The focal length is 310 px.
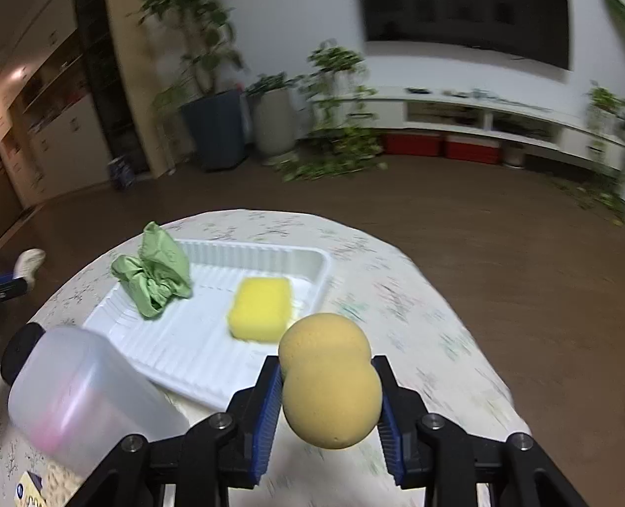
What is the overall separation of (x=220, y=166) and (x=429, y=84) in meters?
1.475

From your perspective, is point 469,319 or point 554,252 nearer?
point 469,319

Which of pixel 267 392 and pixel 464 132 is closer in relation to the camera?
pixel 267 392

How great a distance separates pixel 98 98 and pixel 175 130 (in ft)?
2.816

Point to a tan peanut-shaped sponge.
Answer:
[328,379]

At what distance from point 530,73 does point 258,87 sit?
1690mm

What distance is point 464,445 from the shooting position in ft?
0.197

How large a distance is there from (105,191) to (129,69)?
1202 mm

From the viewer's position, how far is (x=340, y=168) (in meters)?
1.638

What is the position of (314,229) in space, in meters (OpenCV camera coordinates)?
(0.003, -0.033, 0.417)

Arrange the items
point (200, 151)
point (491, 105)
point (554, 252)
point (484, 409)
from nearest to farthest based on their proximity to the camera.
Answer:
point (484, 409), point (554, 252), point (491, 105), point (200, 151)

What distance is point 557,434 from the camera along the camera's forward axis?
46.6 centimetres

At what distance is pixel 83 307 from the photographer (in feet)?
1.197

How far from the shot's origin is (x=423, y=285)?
0.309 metres

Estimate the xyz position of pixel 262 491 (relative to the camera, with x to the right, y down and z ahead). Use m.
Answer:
(-0.039, 0.171, 0.168)

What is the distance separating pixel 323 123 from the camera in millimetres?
1603

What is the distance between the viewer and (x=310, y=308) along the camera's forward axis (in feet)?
0.882

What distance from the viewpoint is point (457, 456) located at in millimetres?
56
